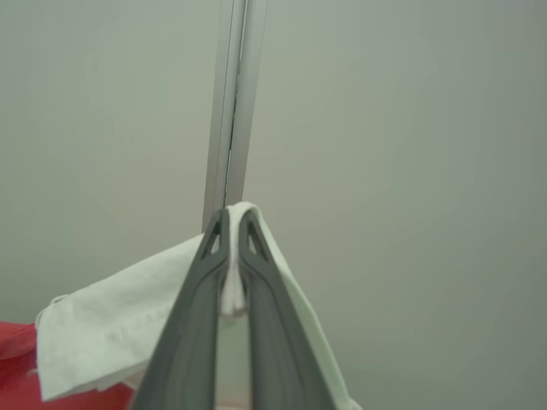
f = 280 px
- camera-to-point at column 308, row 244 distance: 506 mm
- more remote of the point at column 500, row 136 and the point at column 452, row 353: The point at column 452, row 353
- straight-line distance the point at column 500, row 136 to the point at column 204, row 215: 489 mm
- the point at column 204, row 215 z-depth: 507 mm
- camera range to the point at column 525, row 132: 449 mm
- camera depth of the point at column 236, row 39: 452 mm
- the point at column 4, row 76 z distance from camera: 467 mm
